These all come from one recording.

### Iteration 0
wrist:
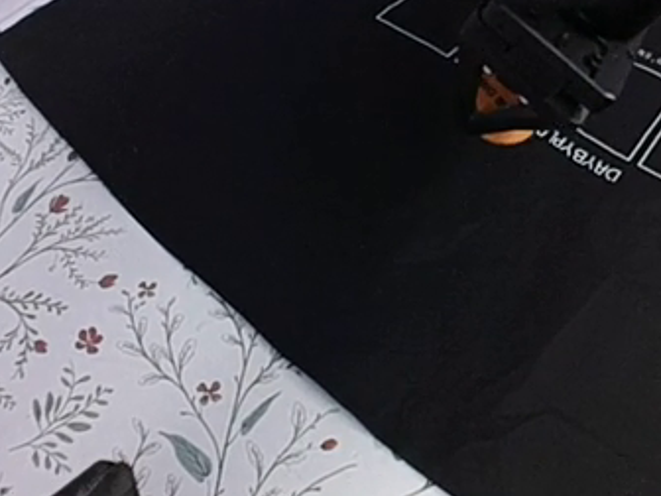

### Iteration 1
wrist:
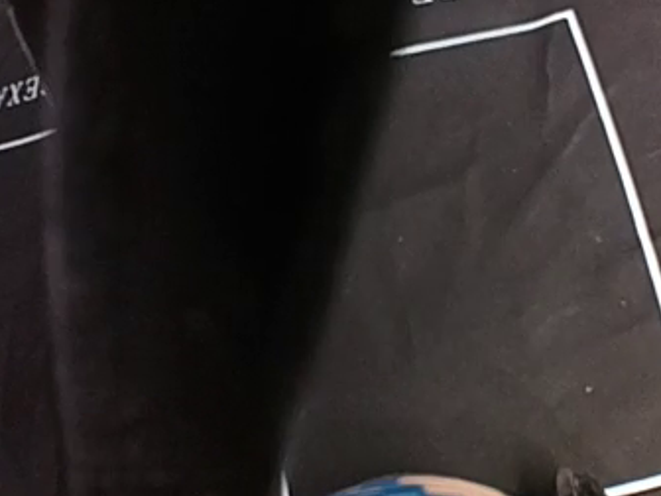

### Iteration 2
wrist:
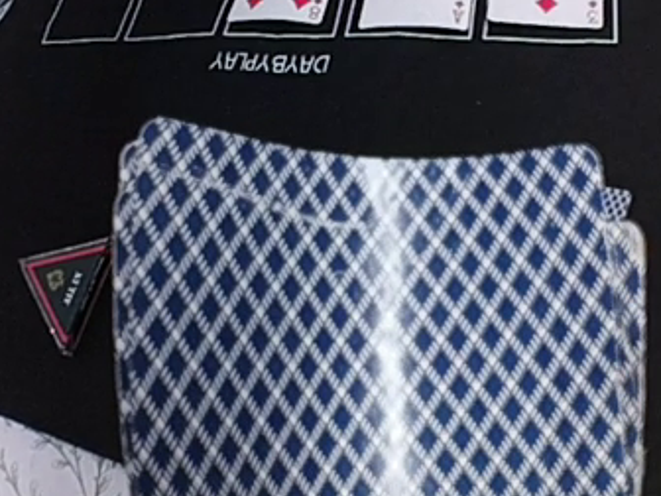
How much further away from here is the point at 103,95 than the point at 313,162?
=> 32.0 centimetres
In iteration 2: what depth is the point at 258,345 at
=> 7.0 centimetres
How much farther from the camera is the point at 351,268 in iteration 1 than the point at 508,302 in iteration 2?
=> 4.9 centimetres
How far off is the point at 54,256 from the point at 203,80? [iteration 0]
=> 16.8 centimetres
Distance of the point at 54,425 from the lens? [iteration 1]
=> 12.3 centimetres
